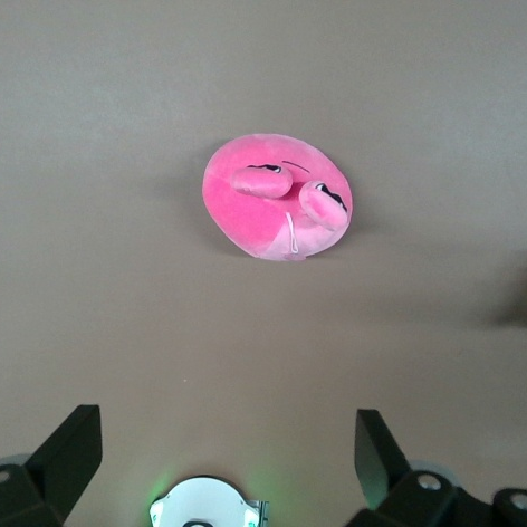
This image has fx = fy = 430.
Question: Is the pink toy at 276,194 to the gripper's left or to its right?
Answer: Right.

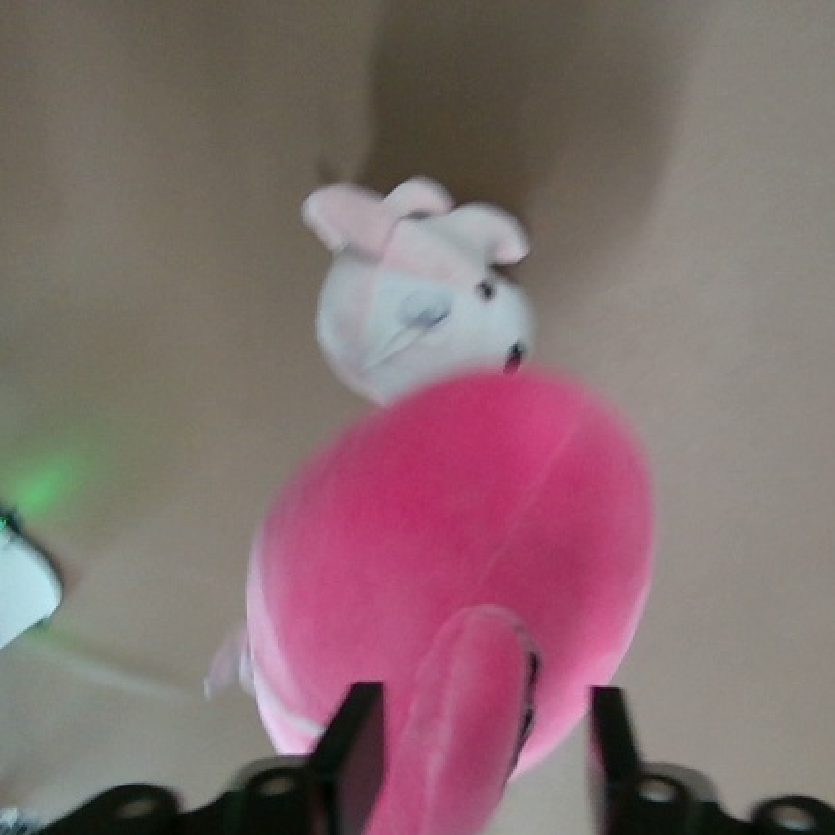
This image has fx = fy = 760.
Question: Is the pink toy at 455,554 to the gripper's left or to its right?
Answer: Left.

